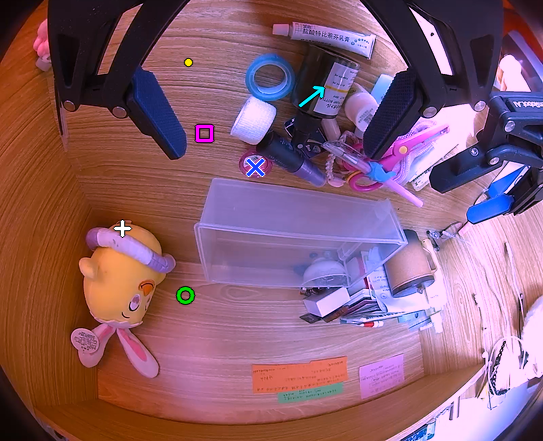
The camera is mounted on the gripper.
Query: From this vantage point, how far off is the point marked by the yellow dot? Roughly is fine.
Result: 13 centimeters
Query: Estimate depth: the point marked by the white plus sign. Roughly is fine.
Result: 25 centimeters
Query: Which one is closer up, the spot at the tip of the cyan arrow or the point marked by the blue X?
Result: the spot at the tip of the cyan arrow
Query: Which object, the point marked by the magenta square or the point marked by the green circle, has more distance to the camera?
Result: the point marked by the green circle
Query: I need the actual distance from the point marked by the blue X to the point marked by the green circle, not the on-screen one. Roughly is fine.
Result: 31 centimeters
